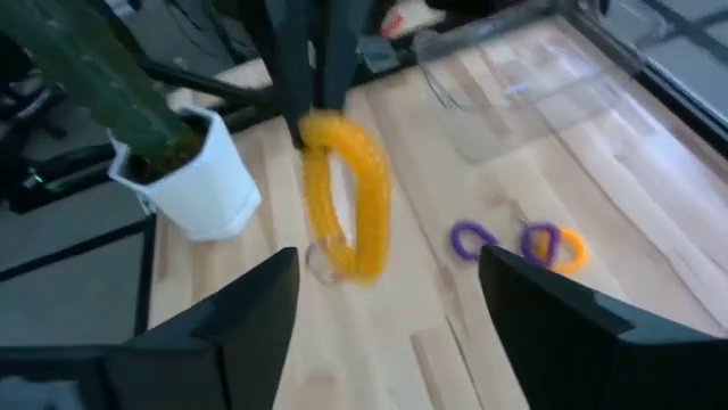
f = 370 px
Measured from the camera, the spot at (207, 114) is 0.457 metres away.
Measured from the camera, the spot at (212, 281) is 0.491 metres away.
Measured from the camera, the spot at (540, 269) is 0.088 metres away.
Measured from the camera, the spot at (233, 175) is 0.478 metres away.
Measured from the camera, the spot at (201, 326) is 0.062 metres away.
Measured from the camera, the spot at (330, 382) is 0.390 metres away.
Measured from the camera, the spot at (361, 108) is 0.601 metres away.
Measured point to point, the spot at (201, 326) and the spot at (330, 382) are 0.368 metres apart.
